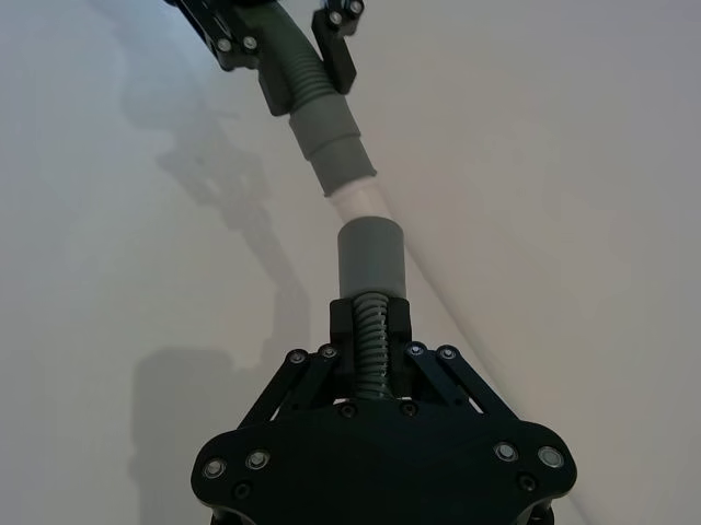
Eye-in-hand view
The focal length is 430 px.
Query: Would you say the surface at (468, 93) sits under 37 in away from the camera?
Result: Yes
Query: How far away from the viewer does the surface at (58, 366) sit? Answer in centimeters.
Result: 23.8 cm
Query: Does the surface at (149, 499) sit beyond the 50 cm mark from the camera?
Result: No
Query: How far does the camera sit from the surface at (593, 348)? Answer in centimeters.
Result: 35.9 cm
